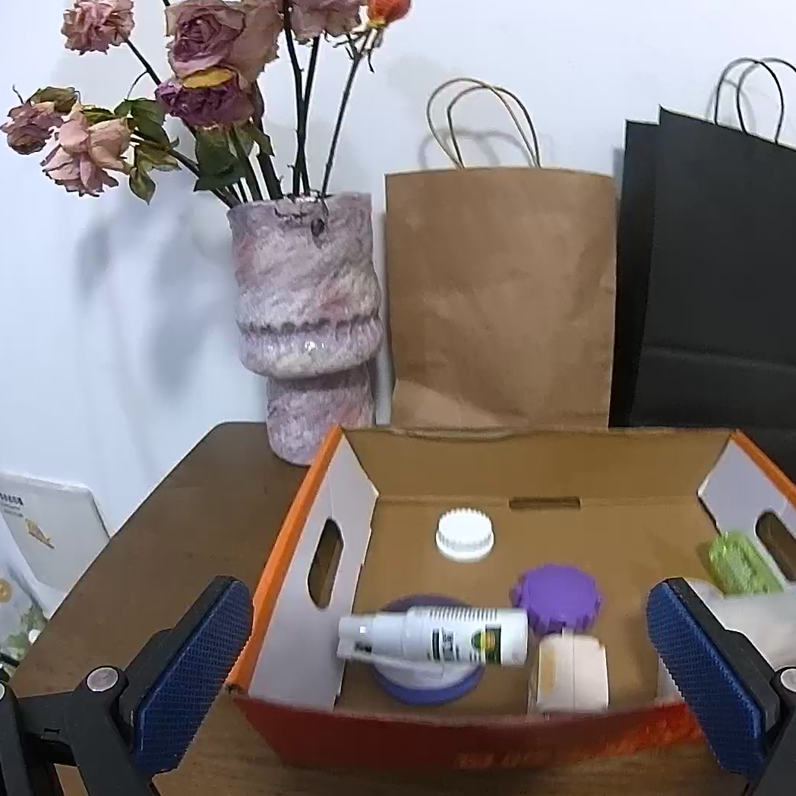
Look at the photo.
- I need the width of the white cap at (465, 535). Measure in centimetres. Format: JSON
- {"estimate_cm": 4.0}
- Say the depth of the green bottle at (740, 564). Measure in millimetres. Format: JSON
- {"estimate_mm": 261}
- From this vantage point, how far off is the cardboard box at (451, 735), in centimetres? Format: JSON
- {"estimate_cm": 14.7}
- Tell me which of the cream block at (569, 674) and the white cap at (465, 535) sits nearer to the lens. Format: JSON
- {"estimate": "cream block"}
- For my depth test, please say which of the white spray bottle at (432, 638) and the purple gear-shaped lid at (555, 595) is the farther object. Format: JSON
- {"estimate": "purple gear-shaped lid"}
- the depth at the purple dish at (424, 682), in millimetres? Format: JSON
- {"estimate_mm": 212}
